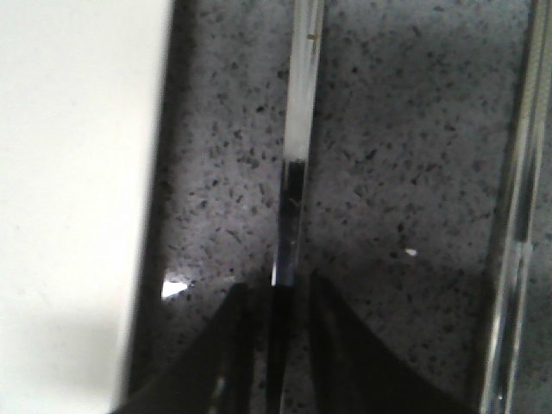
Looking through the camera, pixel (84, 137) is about 123 mm away.
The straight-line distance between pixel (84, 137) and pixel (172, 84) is 30 mm.
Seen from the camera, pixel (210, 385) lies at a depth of 69 mm.
